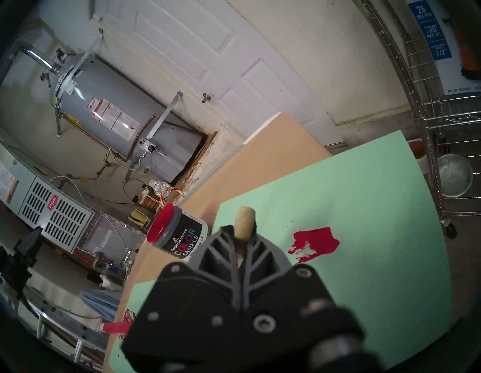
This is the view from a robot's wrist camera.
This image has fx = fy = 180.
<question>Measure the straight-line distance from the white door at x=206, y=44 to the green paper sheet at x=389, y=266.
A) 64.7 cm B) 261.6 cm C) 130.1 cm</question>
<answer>C</answer>
